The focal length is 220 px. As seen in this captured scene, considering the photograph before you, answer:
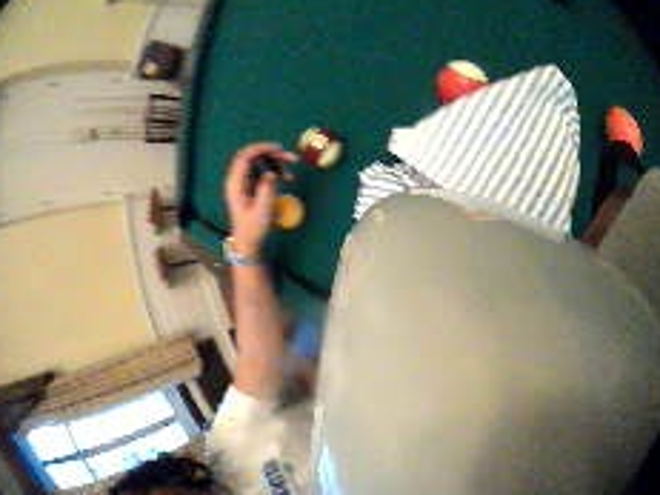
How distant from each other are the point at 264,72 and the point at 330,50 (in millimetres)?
180

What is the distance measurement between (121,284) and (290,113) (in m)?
2.59

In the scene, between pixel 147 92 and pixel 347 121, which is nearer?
pixel 347 121

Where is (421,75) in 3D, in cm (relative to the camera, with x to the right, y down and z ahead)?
(11.7, -21.8, 22.5)

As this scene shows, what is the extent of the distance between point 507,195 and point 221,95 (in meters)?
0.69

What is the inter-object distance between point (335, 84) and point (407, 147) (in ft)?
0.63

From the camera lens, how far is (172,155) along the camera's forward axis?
2164mm

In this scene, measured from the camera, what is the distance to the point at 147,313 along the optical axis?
187.5cm

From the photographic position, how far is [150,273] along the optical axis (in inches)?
78.51

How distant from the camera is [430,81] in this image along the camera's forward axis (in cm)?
22.1

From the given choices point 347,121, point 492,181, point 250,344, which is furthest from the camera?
point 250,344

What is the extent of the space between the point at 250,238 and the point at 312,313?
156 mm

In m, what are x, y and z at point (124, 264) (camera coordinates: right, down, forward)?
(-2.190, 0.175, 1.788)

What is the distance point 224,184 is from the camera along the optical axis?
1.784 feet

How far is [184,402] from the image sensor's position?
1.83m

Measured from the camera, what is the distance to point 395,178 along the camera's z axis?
226mm

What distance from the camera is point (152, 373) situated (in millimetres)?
1499

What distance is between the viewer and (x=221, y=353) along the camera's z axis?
2348mm

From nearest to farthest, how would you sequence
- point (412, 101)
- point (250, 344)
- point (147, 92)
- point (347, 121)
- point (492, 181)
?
1. point (492, 181)
2. point (412, 101)
3. point (347, 121)
4. point (250, 344)
5. point (147, 92)

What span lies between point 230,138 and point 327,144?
0.36 meters

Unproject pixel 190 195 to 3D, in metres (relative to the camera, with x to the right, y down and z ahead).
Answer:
(-0.512, -0.192, 0.714)

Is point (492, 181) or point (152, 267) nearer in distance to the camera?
point (492, 181)
